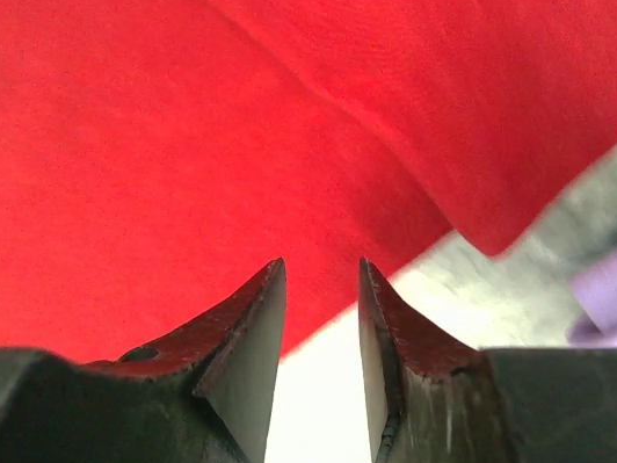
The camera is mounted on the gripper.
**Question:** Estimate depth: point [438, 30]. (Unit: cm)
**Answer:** 14.5

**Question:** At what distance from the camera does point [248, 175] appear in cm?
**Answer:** 18.5

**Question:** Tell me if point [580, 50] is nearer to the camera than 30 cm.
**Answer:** yes

